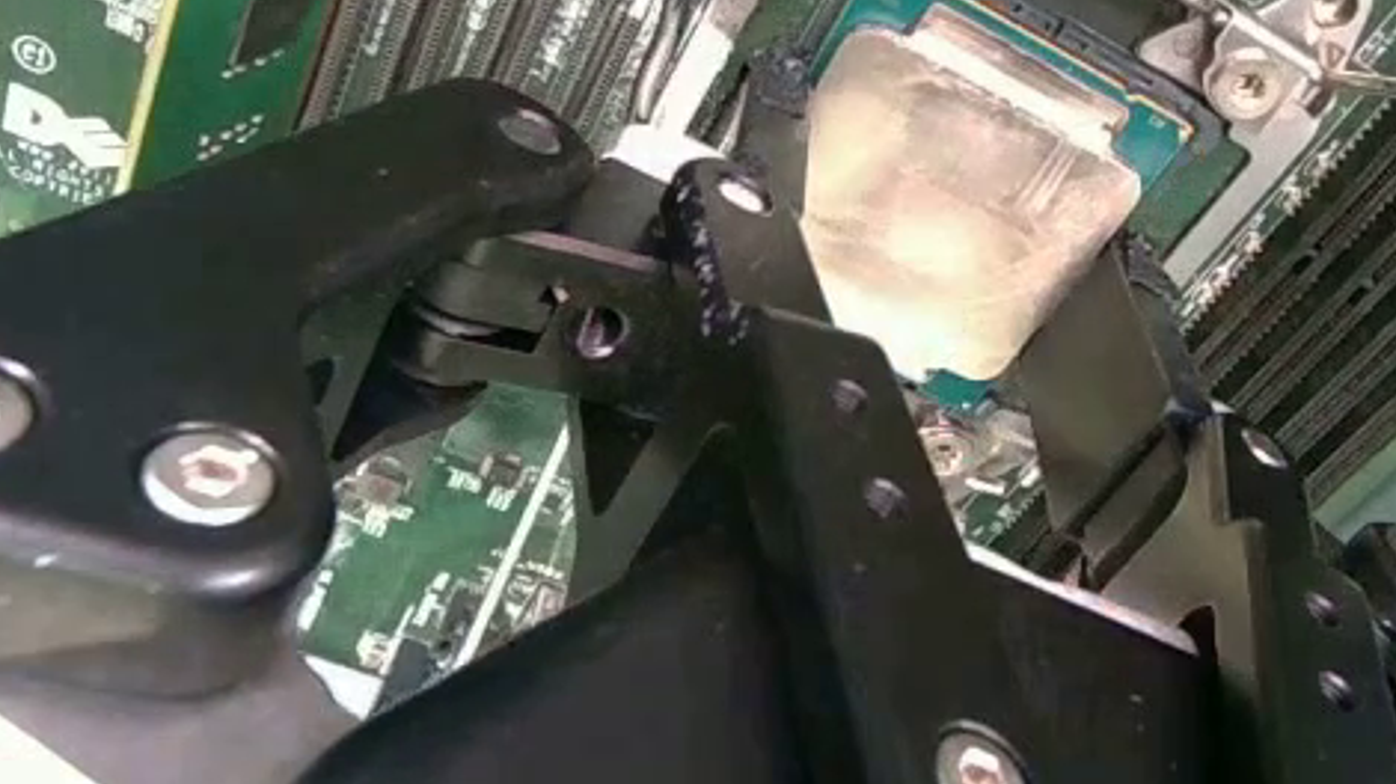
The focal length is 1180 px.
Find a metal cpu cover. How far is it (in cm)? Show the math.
Position in the image: (969, 182)
Opposite edges: (811, 128), (1078, 273)
Apparent size = √((1078 - 811)² + (273 - 128)²) = 304 px
Physical size ≈ 3.9 cm
Depth = focal length · physical size / apparent size = 1180 · 3.9 / 304 = 15.1 cm
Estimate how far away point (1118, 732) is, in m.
0.080
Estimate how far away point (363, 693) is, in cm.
21.9
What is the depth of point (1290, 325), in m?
0.168
